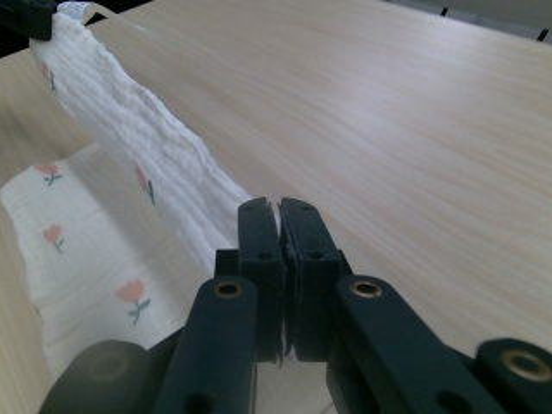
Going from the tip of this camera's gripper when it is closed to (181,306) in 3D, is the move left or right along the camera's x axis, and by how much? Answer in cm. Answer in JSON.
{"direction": "left", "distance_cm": 5.2}

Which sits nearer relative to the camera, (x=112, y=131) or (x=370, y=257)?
(x=112, y=131)

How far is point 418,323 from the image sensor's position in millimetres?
62

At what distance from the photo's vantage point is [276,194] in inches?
10.60

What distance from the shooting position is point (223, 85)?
14.70 inches

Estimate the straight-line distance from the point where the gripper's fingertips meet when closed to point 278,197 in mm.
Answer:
155

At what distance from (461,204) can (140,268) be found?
211 millimetres

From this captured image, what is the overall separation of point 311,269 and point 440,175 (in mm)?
229

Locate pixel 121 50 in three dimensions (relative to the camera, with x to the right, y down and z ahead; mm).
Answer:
(-192, -194, 448)

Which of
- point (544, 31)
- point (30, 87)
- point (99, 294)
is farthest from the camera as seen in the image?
point (544, 31)

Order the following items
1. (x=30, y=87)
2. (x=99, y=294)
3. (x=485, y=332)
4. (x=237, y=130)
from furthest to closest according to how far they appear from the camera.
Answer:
(x=30, y=87) → (x=237, y=130) → (x=99, y=294) → (x=485, y=332)

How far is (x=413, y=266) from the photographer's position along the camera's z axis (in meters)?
0.23

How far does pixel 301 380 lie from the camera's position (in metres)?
0.18

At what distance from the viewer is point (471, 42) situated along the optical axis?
0.40 metres

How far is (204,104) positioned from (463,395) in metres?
0.34

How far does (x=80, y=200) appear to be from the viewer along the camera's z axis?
27.3 centimetres

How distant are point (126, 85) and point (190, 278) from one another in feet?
0.39

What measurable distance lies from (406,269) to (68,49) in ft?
0.83

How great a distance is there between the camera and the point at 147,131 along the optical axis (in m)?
0.18

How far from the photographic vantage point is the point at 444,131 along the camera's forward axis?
1.004 ft

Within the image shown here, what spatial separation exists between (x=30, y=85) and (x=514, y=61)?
50.5 cm

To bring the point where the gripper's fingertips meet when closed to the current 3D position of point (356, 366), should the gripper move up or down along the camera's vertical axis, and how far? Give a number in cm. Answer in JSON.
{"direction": "down", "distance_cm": 2.1}

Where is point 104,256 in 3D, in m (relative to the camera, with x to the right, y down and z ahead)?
(-0.113, 0.032, 0.237)

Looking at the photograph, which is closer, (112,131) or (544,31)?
(112,131)

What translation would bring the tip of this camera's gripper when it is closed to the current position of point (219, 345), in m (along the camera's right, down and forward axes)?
(-0.006, 0.014, -0.058)

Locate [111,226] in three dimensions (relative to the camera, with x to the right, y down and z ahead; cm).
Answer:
(-11.6, 1.4, 25.4)

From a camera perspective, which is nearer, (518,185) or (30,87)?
(518,185)
